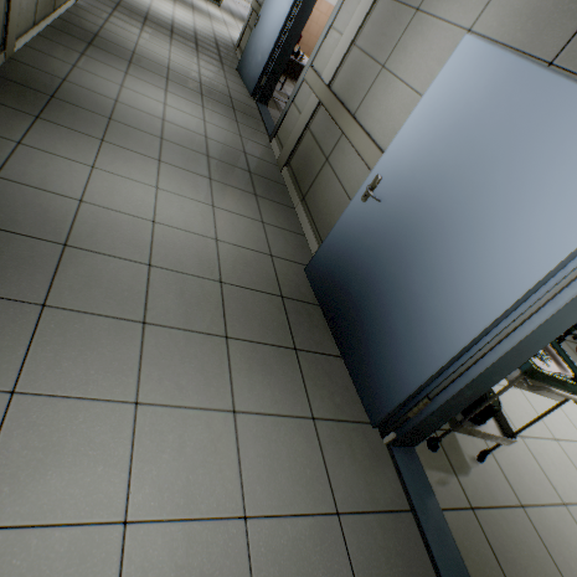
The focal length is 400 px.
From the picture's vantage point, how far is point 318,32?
29.8ft

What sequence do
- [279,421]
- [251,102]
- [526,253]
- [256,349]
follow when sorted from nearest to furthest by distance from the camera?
[526,253]
[279,421]
[256,349]
[251,102]

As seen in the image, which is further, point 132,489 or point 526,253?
point 526,253

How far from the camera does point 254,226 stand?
363 cm

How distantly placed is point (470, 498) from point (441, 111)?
2399 millimetres

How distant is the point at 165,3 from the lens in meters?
9.21

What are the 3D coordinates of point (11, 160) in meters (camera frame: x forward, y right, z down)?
(2.67, -1.90, -0.89)

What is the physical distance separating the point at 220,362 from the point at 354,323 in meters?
0.99

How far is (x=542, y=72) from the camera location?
1885 millimetres

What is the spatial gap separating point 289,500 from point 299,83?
4.80m

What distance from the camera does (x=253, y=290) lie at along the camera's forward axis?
2948 mm

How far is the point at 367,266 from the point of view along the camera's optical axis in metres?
2.75

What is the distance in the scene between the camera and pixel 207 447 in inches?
76.3

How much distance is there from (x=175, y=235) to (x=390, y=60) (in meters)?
2.40

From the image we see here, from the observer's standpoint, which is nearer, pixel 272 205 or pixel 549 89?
pixel 549 89

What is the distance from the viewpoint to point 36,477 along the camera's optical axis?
153cm

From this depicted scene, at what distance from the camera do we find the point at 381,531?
2.08 metres

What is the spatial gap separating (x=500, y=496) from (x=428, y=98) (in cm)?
263

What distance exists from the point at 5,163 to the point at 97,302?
132cm

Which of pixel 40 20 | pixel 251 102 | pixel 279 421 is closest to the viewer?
pixel 279 421

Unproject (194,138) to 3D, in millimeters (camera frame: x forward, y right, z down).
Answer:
(4373, -1067, -1707)

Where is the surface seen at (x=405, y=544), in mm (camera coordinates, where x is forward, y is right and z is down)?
(2097, 587, 1280)

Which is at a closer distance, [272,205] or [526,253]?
[526,253]
